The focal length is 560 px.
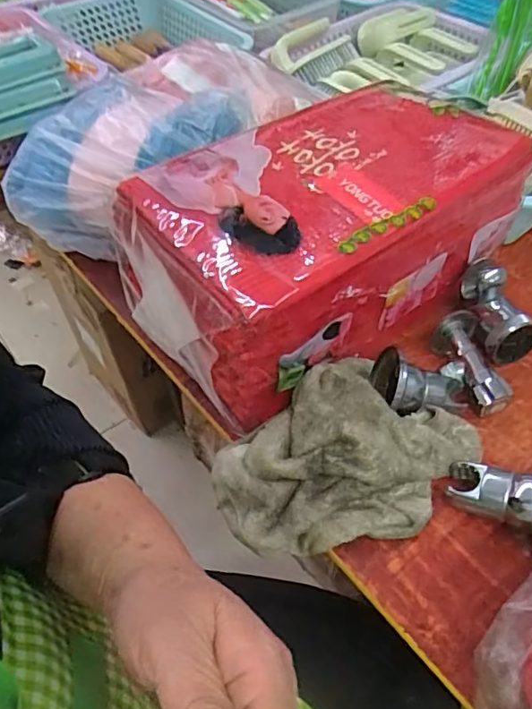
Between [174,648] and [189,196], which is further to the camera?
[189,196]

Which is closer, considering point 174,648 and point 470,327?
point 174,648

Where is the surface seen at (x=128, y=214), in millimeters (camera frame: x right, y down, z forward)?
(-104, -106, 437)

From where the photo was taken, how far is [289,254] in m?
0.385

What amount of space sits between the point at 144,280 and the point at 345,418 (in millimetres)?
199

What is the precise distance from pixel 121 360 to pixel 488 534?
26.54 inches

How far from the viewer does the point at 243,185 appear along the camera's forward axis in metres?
0.430

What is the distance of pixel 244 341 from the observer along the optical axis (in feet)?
1.231

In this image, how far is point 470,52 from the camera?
0.769 m

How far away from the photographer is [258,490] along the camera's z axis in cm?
40.3

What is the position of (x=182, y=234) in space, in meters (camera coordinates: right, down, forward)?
(-0.057, -0.082, 0.391)

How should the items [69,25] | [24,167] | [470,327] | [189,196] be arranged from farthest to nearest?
[69,25]
[24,167]
[470,327]
[189,196]

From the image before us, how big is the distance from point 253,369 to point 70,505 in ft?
0.511

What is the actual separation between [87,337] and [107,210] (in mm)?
462

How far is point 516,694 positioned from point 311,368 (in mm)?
250

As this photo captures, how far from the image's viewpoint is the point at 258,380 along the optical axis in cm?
40.6

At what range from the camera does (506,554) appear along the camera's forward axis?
388 millimetres

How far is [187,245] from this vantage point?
0.387 m

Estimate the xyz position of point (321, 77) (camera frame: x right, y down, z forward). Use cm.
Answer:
(7.6, -36.6, 75.8)

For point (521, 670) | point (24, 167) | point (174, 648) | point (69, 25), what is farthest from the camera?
point (69, 25)

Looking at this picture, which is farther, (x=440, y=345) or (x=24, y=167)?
(x=24, y=167)

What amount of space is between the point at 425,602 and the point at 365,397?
0.152m

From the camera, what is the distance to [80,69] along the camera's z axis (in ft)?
2.465
